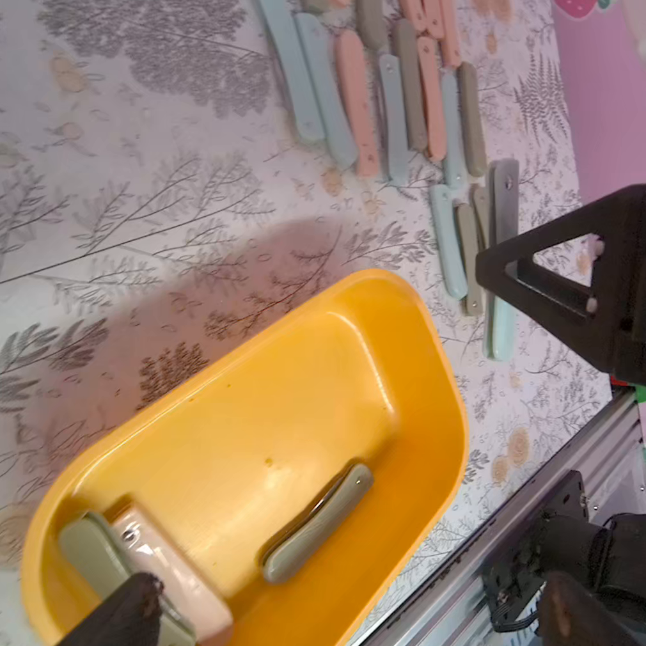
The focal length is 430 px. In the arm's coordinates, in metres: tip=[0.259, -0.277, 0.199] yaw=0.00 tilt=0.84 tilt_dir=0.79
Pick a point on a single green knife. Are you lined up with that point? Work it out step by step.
Single green knife: at (315, 522)
Going straight down, the gripper lands at: (155, 466)
Gap right in the picture ≈ 0.102 m
Gap up in the picture ≈ -0.046 m
Picture right, in the arm's axes = (cos(yaw), sin(yaw)) = (cos(0.00), sin(0.00)) = (1.000, 0.000)
Picture up, in the arm's axes = (-sin(yaw), cos(yaw)) = (0.000, 1.000)
Move = gap right × picture right + gap up × picture up = 0.102 × (1.000, 0.000) + (-0.046) × (0.000, 1.000) = (0.102, -0.046) m
Goal = tip + move = (0.259, -0.277) + (0.102, -0.046) = (0.361, -0.323) m
Distance to move = √(0.102² + (-0.046)²) = 0.112 m
Lined up (within 0.02 m)? 0.112 ≥ 0.02, so no
